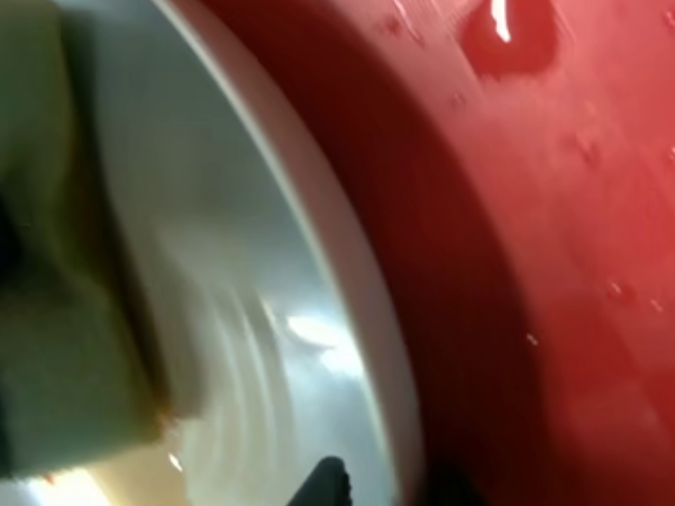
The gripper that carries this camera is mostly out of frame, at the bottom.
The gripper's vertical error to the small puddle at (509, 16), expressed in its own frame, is 6.7 centimeters up.
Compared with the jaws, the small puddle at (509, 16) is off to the right.
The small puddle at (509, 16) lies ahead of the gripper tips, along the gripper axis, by 0.5 centimeters.
